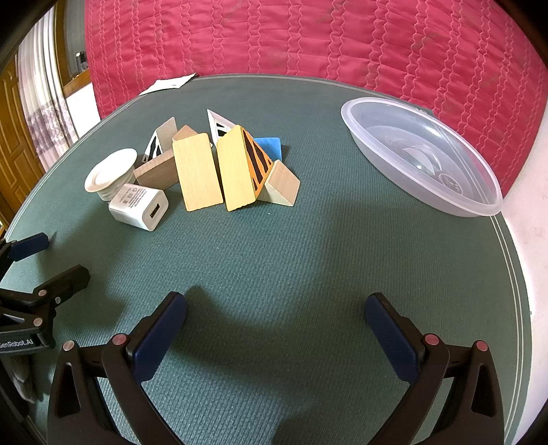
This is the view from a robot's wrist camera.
Input: Depth of the wooden blocks near [236, 170] from the viewer?
Output: Depth: 5.6 inches.
Input: What depth does the camera see the white lid near [109, 172] at?
Output: It's about 6.2 inches away.
Input: Taking depth into account, what's the distance between the wooden blocks near [236, 170] and the point at [206, 387]?
Output: They're about 5.3 inches apart.
Input: Pick the nearer of the white charger near [138, 206] and the point at [127, 80].
Output: That would be the white charger near [138, 206].
